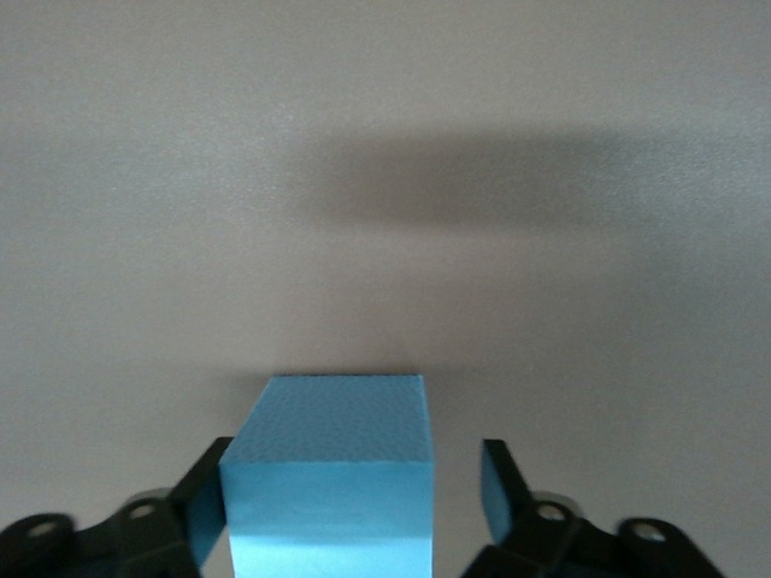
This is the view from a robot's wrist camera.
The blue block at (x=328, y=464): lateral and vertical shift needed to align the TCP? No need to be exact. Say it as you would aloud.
one centimetre to the left and two centimetres up

